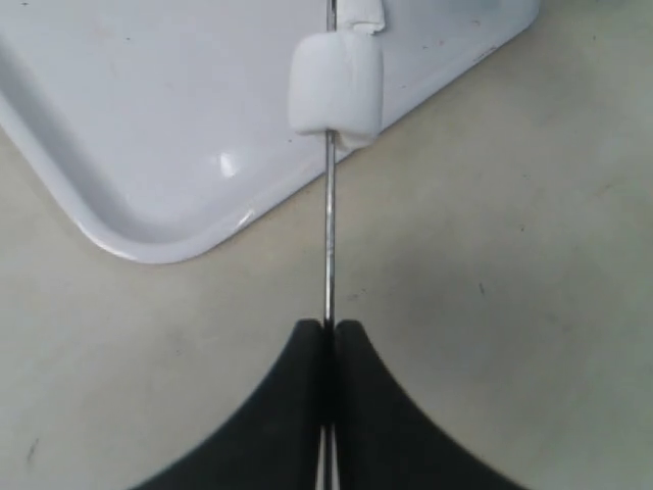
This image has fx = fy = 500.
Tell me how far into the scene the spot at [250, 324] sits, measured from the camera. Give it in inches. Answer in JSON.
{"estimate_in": 7}
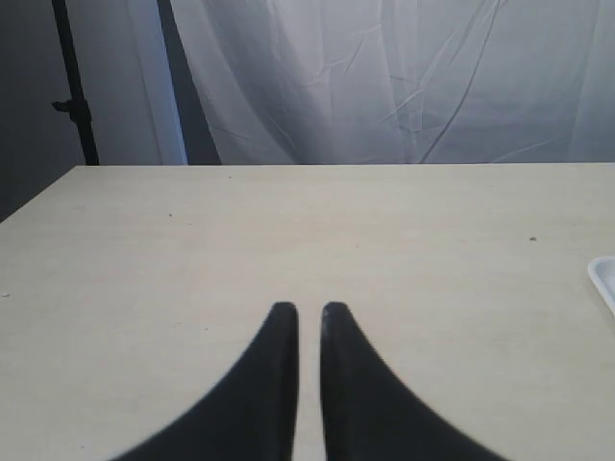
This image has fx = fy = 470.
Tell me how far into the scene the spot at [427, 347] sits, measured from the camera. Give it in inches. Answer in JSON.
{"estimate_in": 15}
